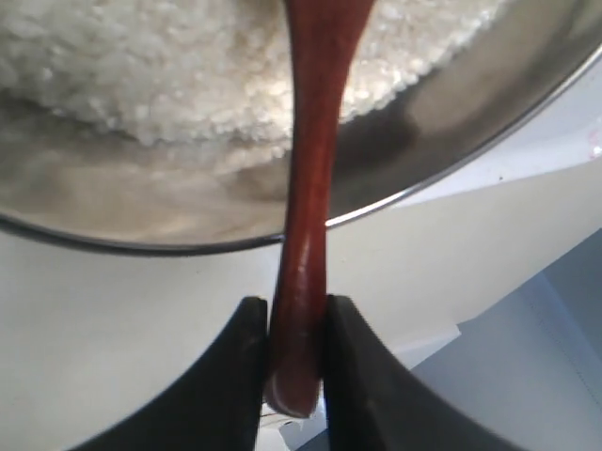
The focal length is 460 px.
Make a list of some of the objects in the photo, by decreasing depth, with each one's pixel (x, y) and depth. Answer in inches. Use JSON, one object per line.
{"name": "white rice", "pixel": [209, 72], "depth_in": 4.0}
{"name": "metal bowl", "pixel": [61, 178], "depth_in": 3.8}

